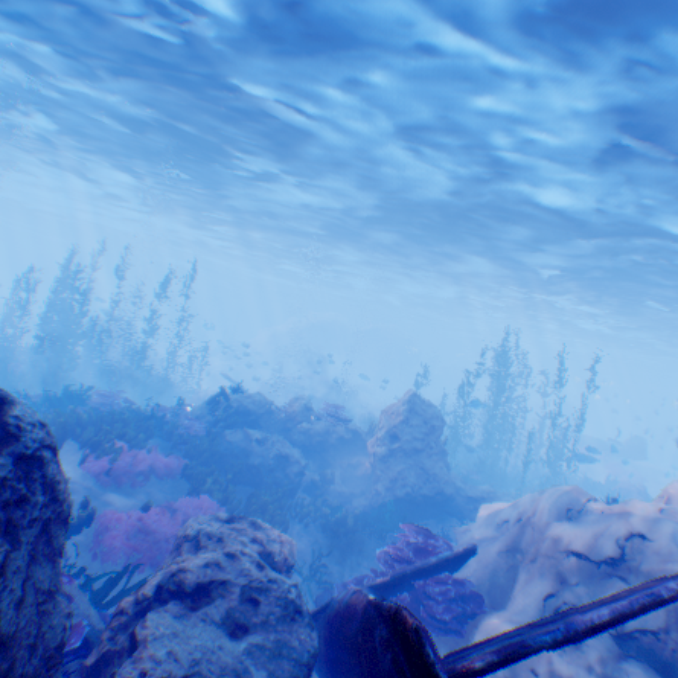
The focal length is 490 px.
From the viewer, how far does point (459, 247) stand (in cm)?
2718

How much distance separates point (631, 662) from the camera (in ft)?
19.8

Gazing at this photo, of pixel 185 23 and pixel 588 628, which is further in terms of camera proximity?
pixel 185 23

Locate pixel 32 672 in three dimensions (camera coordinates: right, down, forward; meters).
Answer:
(-2.21, 2.45, 3.81)

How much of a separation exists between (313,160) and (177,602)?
17.7 meters

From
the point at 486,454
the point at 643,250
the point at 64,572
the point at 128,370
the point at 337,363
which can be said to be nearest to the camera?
the point at 64,572

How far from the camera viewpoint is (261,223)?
3407 cm

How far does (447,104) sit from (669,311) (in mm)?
24673

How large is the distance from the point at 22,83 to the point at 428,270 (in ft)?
80.7

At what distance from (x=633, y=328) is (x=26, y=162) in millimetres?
45384

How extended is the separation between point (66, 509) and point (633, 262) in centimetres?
2433

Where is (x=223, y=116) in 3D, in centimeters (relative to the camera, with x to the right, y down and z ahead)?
(-403, -798, 1820)

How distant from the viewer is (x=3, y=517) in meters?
4.03

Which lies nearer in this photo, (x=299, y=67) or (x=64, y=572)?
(x=64, y=572)

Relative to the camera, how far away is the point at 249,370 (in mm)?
49514

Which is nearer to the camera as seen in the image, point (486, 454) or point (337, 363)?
point (486, 454)

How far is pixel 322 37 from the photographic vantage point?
1195 centimetres

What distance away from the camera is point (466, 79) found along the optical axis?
11.9 metres

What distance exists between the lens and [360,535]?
14.4m

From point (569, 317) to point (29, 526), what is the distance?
139ft

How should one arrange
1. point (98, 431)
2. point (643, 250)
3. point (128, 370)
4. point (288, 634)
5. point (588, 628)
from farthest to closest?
point (128, 370)
point (643, 250)
point (98, 431)
point (288, 634)
point (588, 628)

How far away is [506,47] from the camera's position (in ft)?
34.1

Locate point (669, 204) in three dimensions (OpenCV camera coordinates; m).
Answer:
(11.10, -4.49, 15.25)
